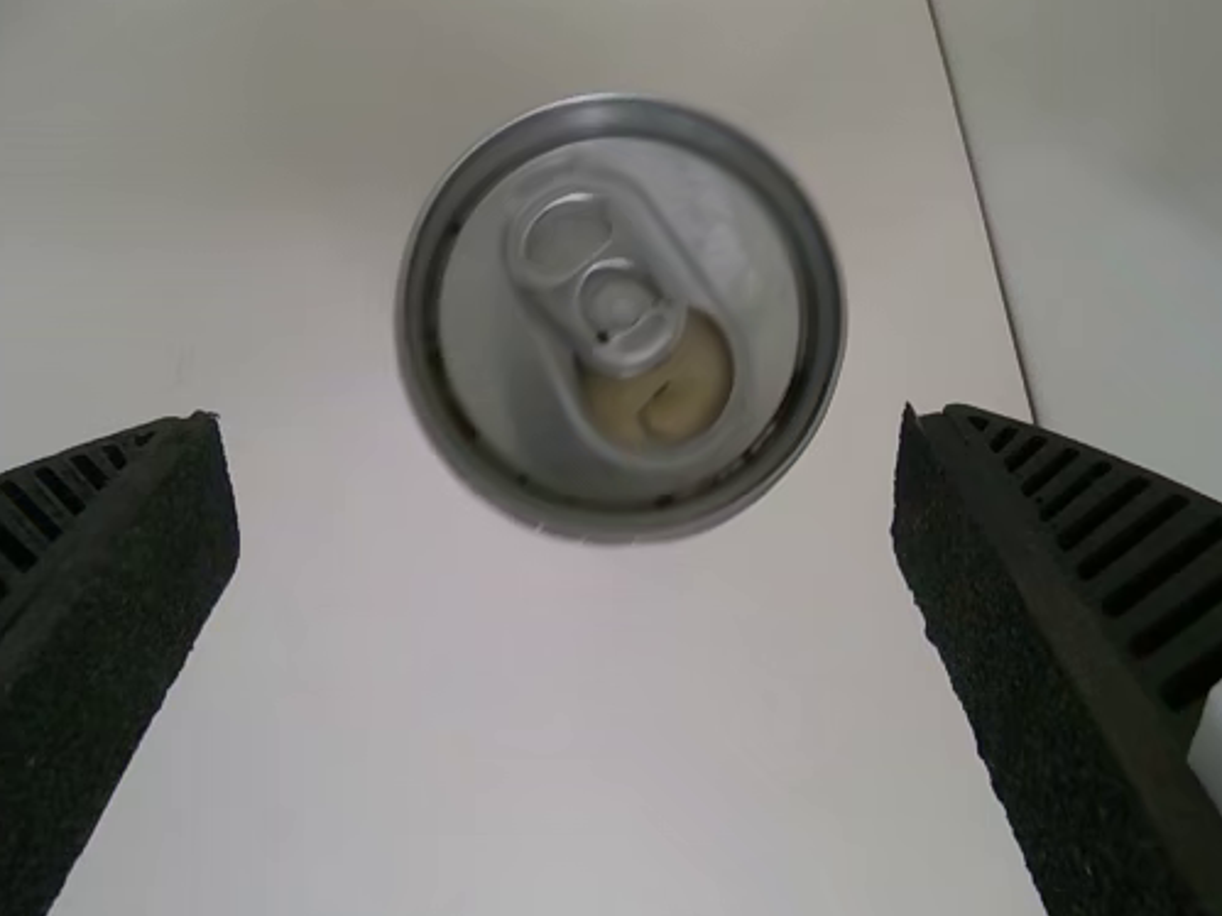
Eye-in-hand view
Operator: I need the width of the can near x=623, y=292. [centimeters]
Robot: Close to 11.9 cm.
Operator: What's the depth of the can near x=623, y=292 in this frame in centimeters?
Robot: I'd say 25.6 cm.
